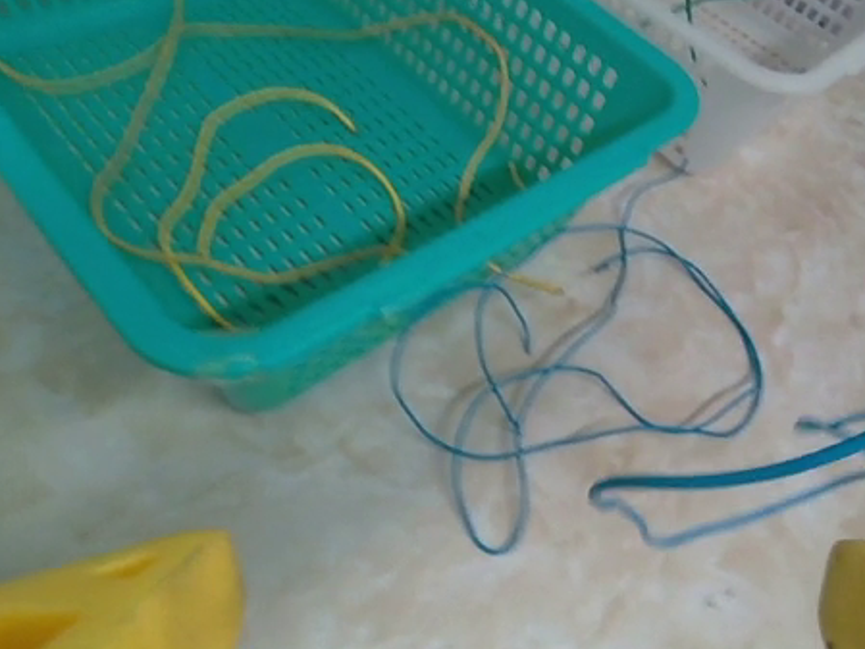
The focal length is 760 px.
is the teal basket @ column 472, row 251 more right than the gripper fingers No.
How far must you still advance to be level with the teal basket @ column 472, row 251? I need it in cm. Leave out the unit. 17.1
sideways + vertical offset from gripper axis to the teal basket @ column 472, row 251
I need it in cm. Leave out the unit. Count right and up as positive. (-2.0, -2.8)
